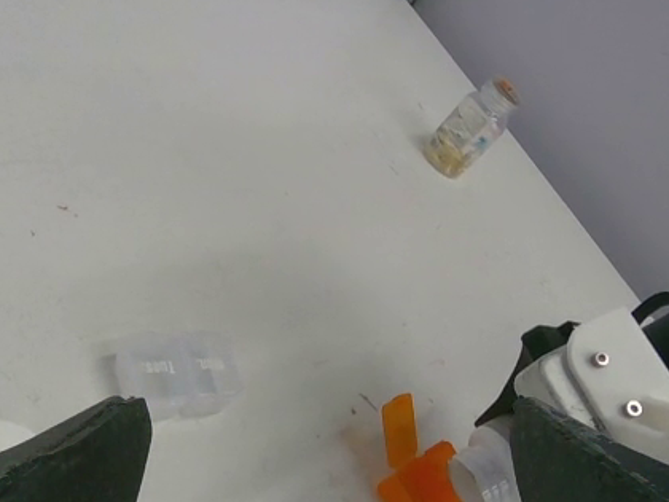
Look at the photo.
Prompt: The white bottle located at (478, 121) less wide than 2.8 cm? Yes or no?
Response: No.

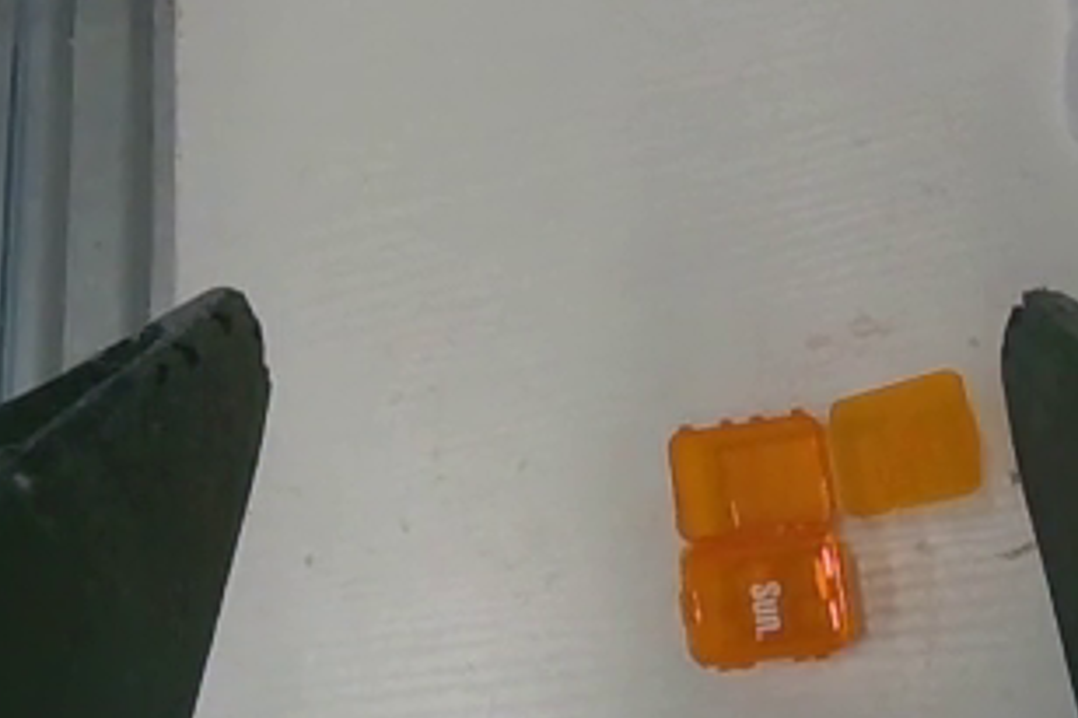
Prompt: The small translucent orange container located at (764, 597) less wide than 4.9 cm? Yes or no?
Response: Yes.

